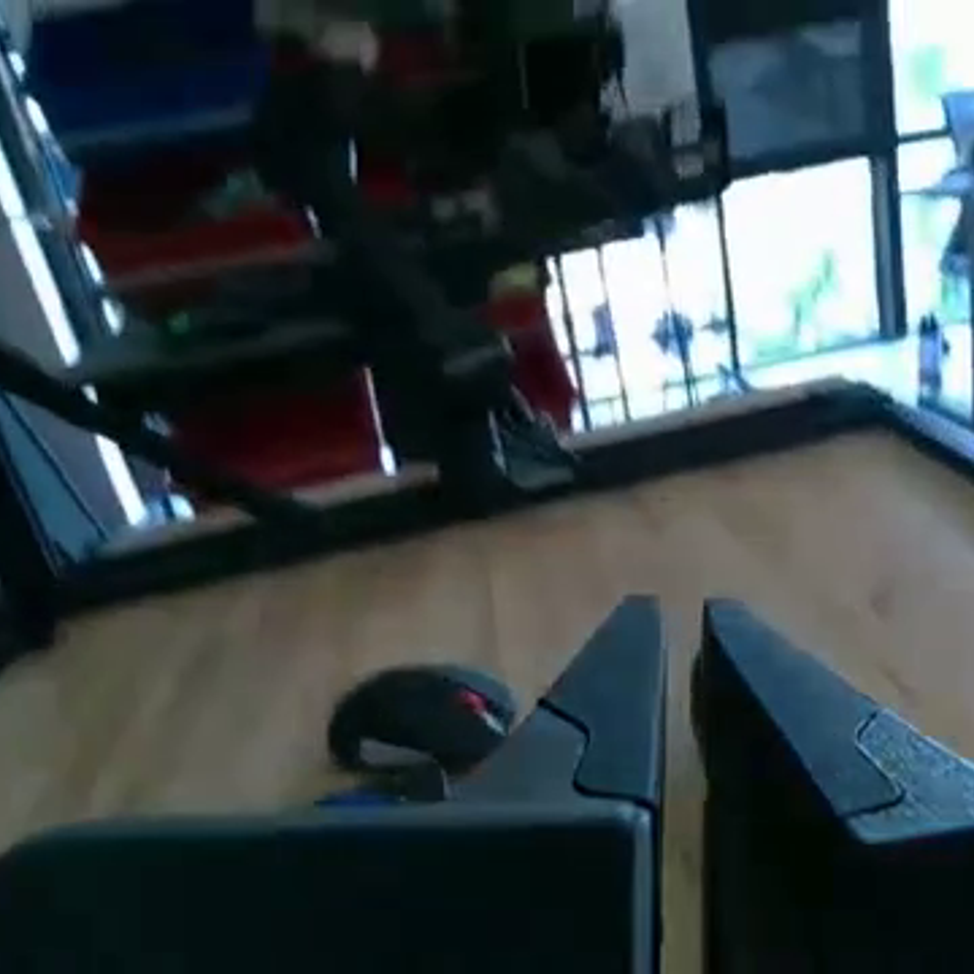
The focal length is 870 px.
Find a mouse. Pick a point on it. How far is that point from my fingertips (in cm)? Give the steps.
Where the fingertips would meet: pixel (694, 637), depth ≈ 10.9 cm
Mouse: pixel (428, 715), depth ≈ 44.5 cm
Ahead = object depth - fingertip depth = 44.5 - 10.9 = 33.6 cm
Right of the fingertips ≈ -10.3 cm
Down from the fingertips ≈ 9.7 cm
Total distance = √(ahead² + right² + down²) = √(33.6² + (-10.3)² + 9.7²) = 36.5 cm
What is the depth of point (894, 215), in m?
3.53
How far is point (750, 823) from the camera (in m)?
0.08
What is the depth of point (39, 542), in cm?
68.2
